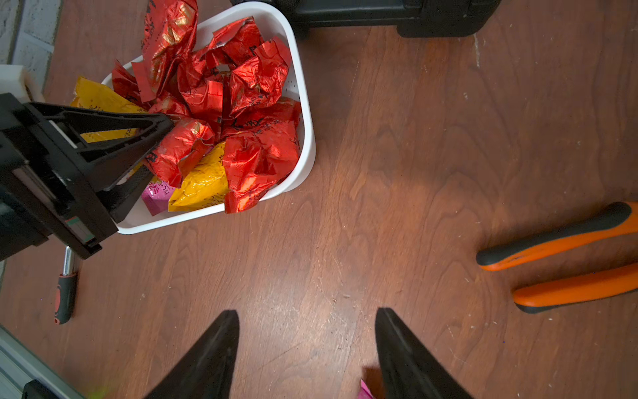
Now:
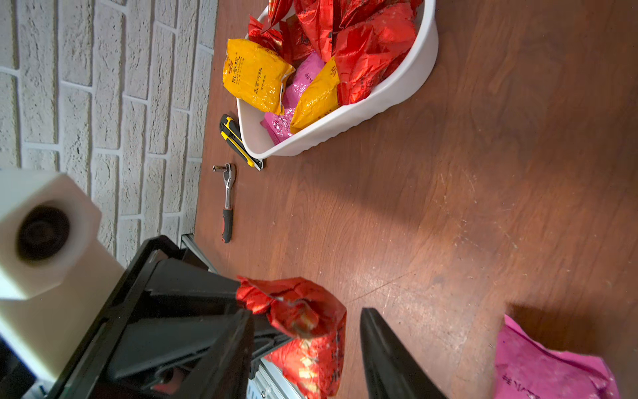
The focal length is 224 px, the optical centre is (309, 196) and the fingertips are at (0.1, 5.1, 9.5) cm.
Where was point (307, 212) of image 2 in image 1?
[189, 285]
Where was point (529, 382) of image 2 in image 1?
out of view
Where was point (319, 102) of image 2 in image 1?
[206, 187]
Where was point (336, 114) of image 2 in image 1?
[221, 210]
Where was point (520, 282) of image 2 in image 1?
[371, 349]
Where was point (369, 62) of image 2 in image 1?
[257, 180]
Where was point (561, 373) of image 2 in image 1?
out of view
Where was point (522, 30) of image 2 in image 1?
[368, 158]
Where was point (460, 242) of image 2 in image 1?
[331, 318]
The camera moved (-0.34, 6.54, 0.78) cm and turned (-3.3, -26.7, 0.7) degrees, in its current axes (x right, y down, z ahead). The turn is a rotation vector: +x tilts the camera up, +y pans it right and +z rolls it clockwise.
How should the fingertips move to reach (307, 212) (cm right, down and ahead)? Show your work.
Match in image 1: (189, 285)
Lens distortion: small, but non-square pixels can throw off triangulation
Estimated depth ~ 31.5 cm
Right of the camera ~ -0.3 cm
Down from the camera ~ 2.1 cm
Offset = (right, down, depth) - fingertips = (-0.3, 2.1, 31.5) - (0.1, 5.1, 9.5) = (-0.4, -3.0, 22.0) cm
Would the fingertips close on that exact spot? no
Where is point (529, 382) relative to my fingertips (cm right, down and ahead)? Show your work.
Match in image 1: out of view, so can't triangulate
Estimated depth ~ 13.6 cm
Right of the camera ~ 13.4 cm
Down from the camera ~ 10.5 cm
Offset = (right, down, depth) - fingertips = (13.4, 10.5, 13.6) - (0.1, 5.1, 9.5) = (13.3, 5.4, 4.1) cm
Would the fingertips close on that exact spot? no
